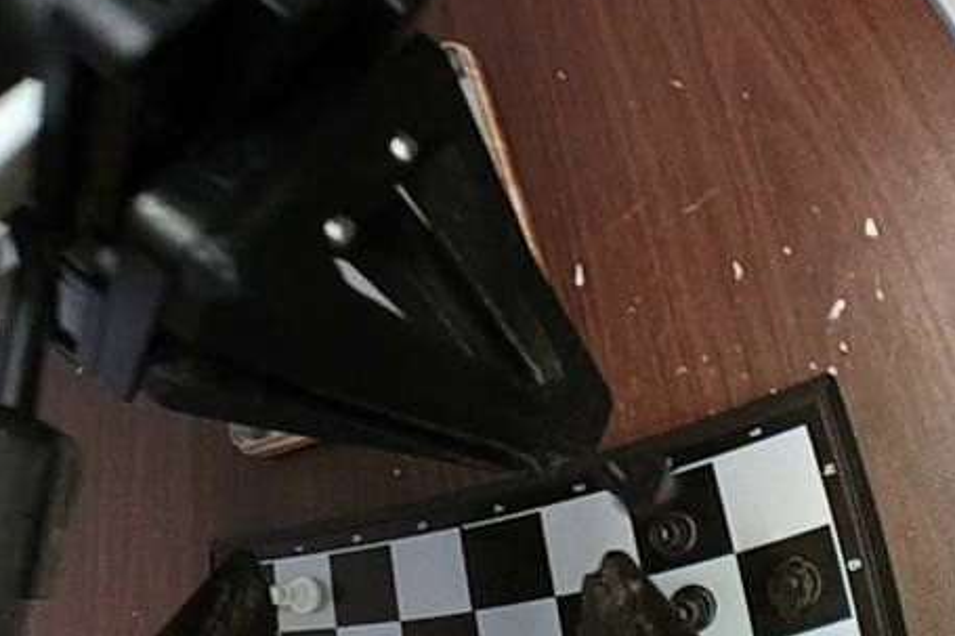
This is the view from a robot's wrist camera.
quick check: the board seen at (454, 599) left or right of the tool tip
right
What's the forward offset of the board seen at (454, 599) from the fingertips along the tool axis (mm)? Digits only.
94
